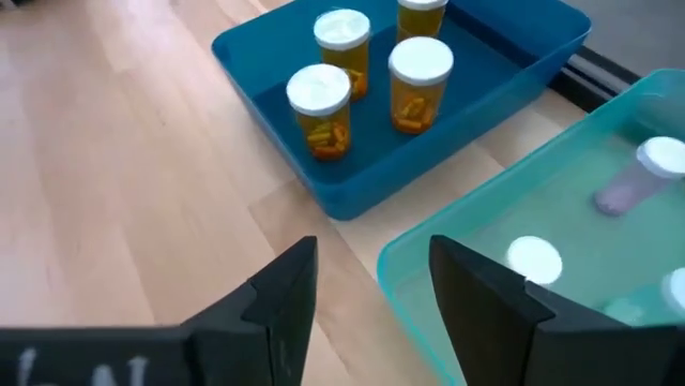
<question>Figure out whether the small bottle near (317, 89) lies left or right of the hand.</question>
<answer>left</answer>
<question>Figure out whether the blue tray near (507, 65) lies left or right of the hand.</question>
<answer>right</answer>
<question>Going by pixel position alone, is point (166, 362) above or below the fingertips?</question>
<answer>below</answer>
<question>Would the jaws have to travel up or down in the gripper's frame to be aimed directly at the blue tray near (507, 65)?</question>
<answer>up</answer>
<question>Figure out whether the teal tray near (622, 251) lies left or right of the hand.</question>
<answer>right</answer>
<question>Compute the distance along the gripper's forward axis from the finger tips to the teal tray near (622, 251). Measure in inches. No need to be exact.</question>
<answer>~5 in</answer>
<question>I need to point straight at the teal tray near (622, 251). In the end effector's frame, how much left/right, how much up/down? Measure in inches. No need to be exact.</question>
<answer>right by 7 in; down by 3 in</answer>
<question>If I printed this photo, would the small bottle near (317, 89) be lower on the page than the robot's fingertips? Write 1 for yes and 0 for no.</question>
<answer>0</answer>
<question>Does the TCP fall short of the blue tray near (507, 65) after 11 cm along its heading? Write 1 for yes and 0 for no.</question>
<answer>1</answer>
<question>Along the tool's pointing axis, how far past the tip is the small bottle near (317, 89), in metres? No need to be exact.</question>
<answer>~0.16 m</answer>
